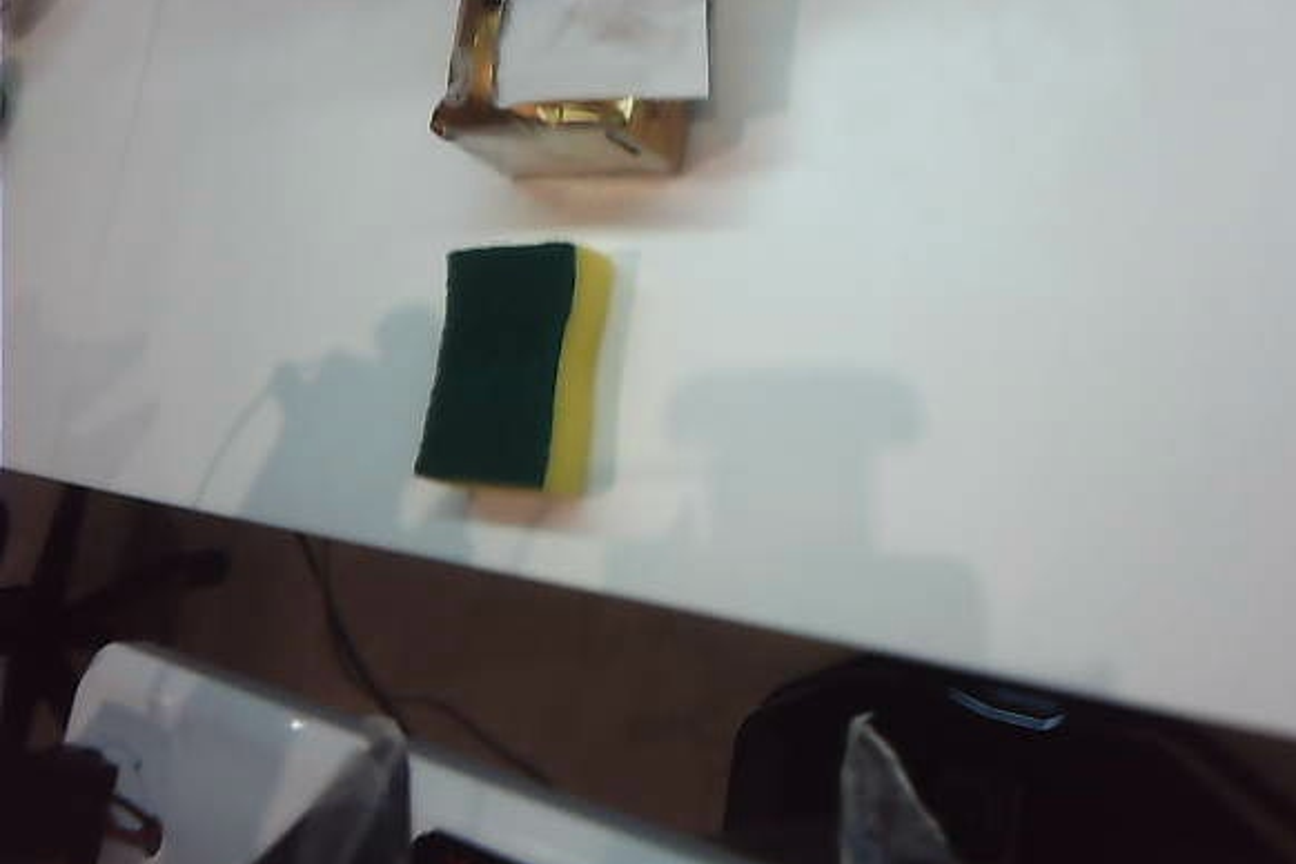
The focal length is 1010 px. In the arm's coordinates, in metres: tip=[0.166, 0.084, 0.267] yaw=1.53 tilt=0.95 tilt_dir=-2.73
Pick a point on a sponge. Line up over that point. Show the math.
Sponge: at (526, 306)
Spot straight below the gripper: (1141, 673)
Error right in the image ≈ -0.222 m
Error up in the image ≈ 0.135 m
Image right, in the arm's axes = (cos(yaw), sin(yaw)) = (cos(1.53), sin(1.53)) = (0.041, 0.999)
Image up, in the arm's axes = (-sin(yaw), cos(yaw)) = (-0.999, 0.041)
Move = error right × image right + error up × image up = -0.222 × (0.041, 0.999) + 0.135 × (-0.999, 0.041) = (-0.144, -0.216) m
Goal = tip + move = (0.166, 0.084) + (-0.144, -0.216) = (0.022, -0.132) m
Distance to move = √((-0.144)² + (-0.216)²) = 0.260 m
Lined up to begin with (within 0.02 m)? 0.260 ≥ 0.02, so no
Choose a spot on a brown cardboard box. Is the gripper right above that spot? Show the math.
Brown cardboard box: at (631, 136)
Spot straight below the gripper: (1141, 673)
Error right in the image ≈ -0.162 m
Error up in the image ≈ 0.192 m
Image right, in the arm's axes = (cos(yaw), sin(yaw)) = (cos(1.53), sin(1.53)) = (0.041, 0.999)
Image up, in the arm's axes = (-sin(yaw), cos(yaw)) = (-0.999, 0.041)
Move = error right × image right + error up × image up = -0.162 × (0.041, 0.999) + 0.192 × (-0.999, 0.041) = (-0.198, -0.154) m
Goal = tip + move = (0.166, 0.084) + (-0.198, -0.154) = (-0.032, -0.070) m
Distance to move = √((-0.198)² + (-0.154)²) = 0.251 m
Lined up (within 0.02 m)? 0.251 ≥ 0.02, so no
